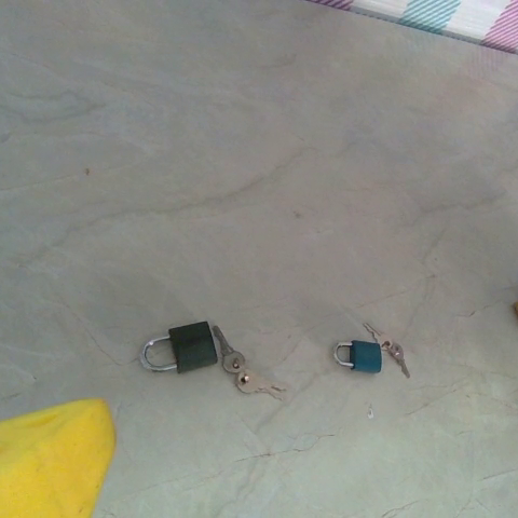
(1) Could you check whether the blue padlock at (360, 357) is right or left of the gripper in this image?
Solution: right
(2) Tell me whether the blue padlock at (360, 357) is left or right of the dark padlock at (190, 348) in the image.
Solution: right
